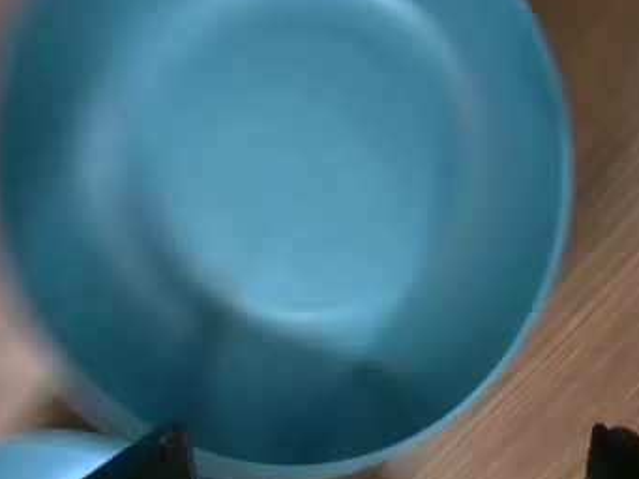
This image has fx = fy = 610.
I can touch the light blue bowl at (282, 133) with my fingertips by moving five centimetres to the left, one centimetre up and sixteen centimetres forward.
